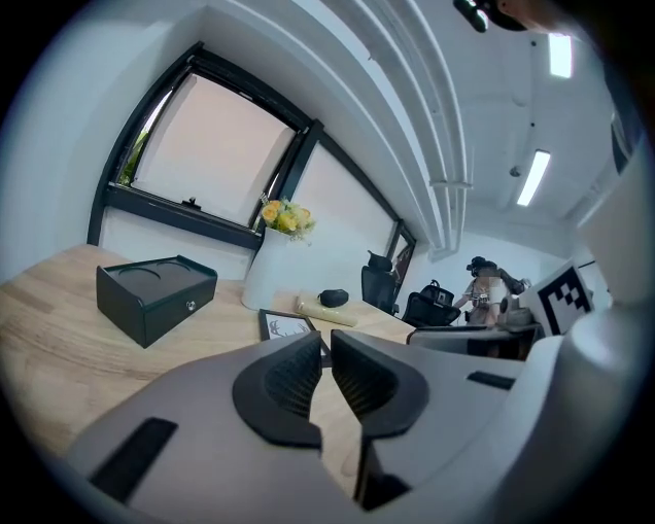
I'm checking: the surface at column 205, row 248 further than 0.3 metres from the camera? Write 1 for yes and 0 for no. Answer: 1
The surface at column 316, row 268 or the surface at column 220, row 267: which one is nearer the camera? Answer: surface at column 220, row 267
If I'm looking through this camera, how far away is the surface at column 382, row 373 in m? Just the number. Answer: 0.06
